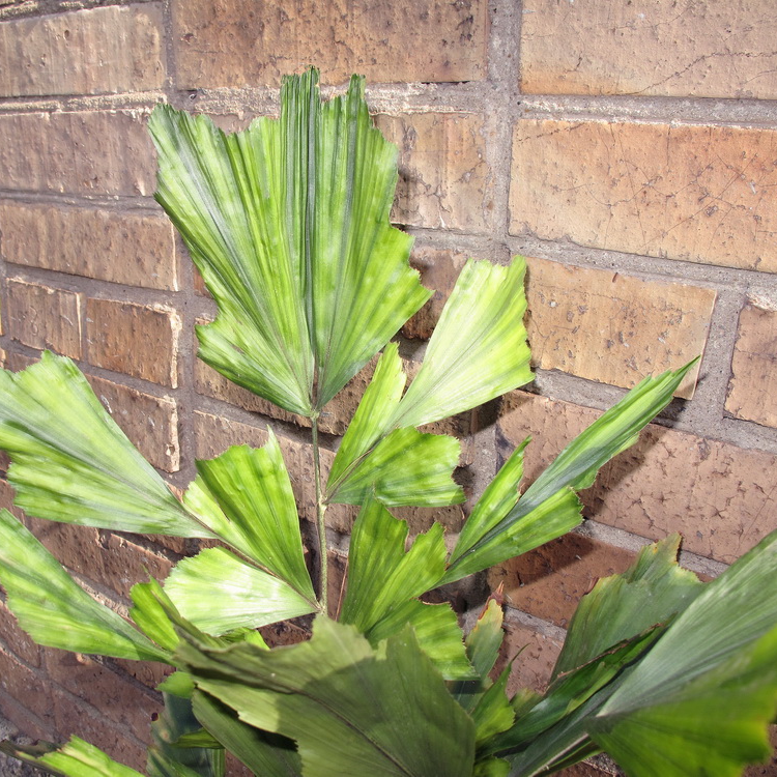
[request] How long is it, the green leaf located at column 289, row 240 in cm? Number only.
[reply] 16.2
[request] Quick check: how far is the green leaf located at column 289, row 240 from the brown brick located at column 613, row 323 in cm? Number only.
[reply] 19.1
